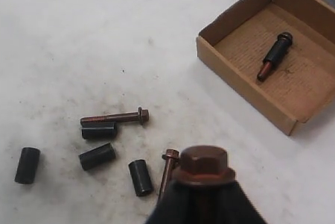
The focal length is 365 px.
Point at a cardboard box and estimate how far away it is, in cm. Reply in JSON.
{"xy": [244, 85], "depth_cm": 41.2}
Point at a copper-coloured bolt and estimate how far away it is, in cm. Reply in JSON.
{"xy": [203, 166], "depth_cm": 11.1}
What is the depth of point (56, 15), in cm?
48.4
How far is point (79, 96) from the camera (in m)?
0.426
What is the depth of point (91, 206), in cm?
36.7
